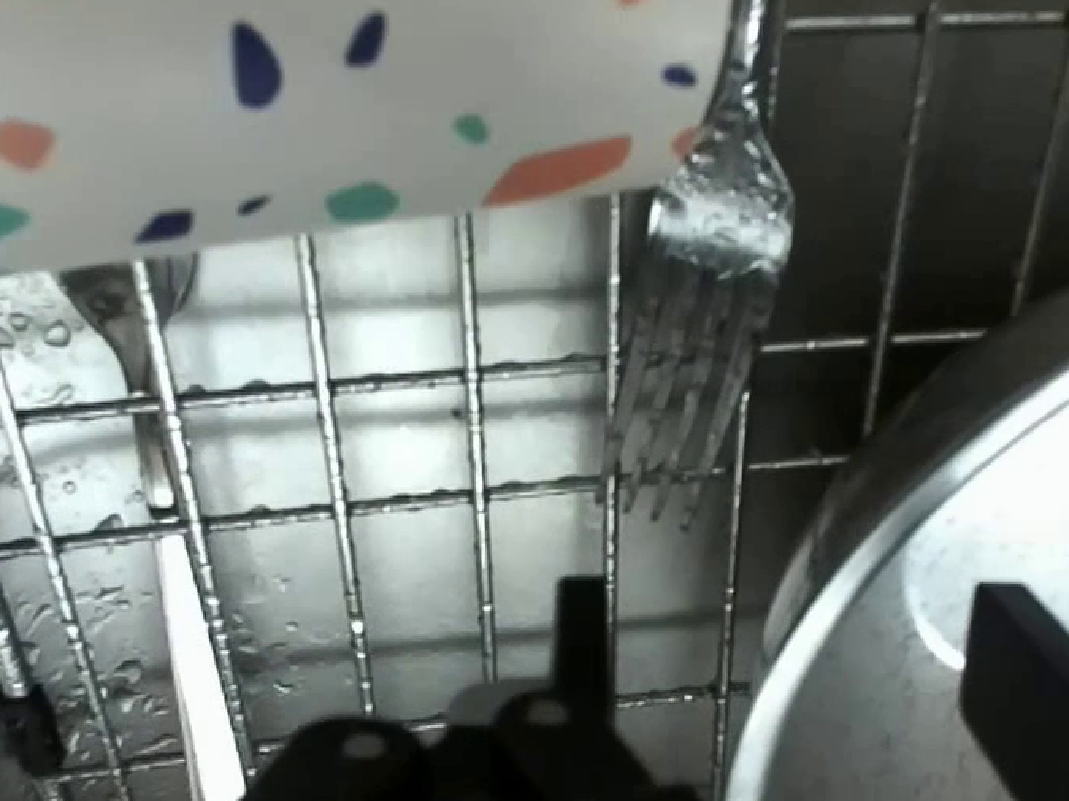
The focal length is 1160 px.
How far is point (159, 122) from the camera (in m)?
0.114
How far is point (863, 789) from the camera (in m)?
0.259
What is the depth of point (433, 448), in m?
0.241
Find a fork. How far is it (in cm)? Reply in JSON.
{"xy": [724, 210], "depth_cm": 20.6}
